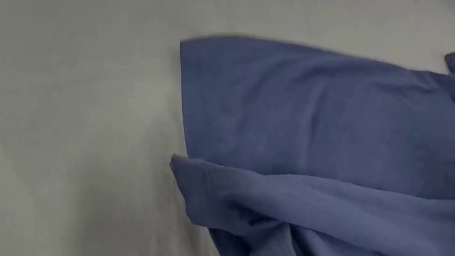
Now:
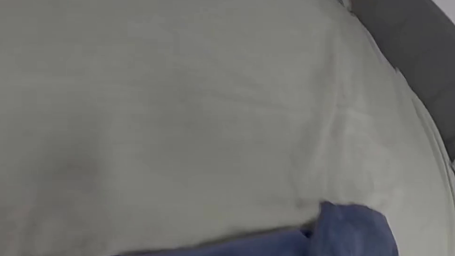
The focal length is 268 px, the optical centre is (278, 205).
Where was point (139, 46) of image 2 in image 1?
[389, 59]
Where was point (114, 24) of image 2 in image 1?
[363, 39]
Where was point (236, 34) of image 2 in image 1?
[433, 52]
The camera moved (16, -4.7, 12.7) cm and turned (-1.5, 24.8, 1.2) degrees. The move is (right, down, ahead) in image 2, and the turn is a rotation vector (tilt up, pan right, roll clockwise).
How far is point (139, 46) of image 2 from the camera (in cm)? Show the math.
Match in image 1: (389, 59)
Lens distortion: too large to triangulate
Depth ≈ 24.2 cm
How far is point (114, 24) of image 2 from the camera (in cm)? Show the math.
Match in image 1: (363, 39)
Lens distortion: too large to triangulate
Depth ≈ 22.8 cm
